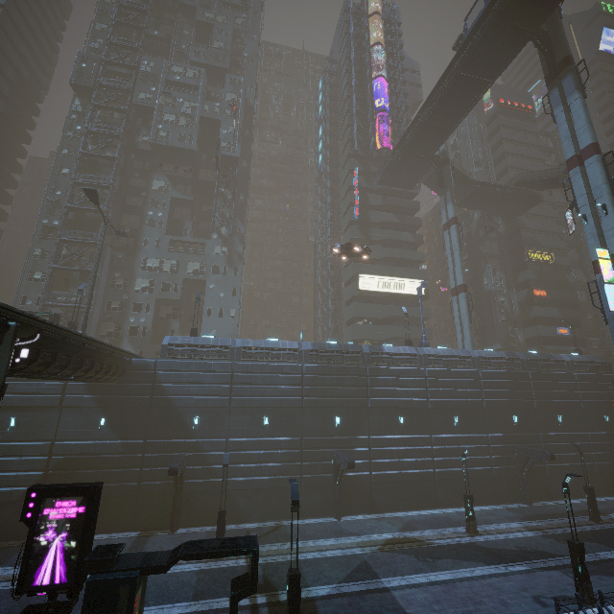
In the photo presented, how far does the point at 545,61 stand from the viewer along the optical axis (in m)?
27.8

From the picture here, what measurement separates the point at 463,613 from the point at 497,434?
19.2 meters

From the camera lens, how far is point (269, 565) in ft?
57.4

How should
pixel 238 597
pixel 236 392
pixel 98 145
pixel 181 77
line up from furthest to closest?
pixel 181 77, pixel 98 145, pixel 236 392, pixel 238 597

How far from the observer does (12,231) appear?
67.4 meters

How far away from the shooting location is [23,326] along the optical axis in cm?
1330

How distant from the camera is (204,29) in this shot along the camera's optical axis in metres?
52.4

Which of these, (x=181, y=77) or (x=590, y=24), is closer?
(x=181, y=77)

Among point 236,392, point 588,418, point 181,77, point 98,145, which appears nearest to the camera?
point 236,392

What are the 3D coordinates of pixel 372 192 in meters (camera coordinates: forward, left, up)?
(49.34, -10.56, 18.43)

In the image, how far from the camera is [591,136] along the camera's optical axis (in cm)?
2369

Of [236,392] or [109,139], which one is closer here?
[236,392]

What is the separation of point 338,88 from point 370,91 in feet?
25.7

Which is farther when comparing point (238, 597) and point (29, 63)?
point (29, 63)

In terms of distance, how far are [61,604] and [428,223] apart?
231 ft

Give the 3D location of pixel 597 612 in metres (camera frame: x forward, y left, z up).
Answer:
(13.05, -12.34, -12.99)

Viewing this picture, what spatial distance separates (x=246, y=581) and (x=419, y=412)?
21035mm

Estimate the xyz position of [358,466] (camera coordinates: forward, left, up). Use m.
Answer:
(25.78, -4.31, -13.41)

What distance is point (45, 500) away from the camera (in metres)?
11.1

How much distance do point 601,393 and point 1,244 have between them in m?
107

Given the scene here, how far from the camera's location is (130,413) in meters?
23.4

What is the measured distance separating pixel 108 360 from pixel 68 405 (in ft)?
20.5

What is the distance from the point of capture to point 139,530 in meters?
21.8
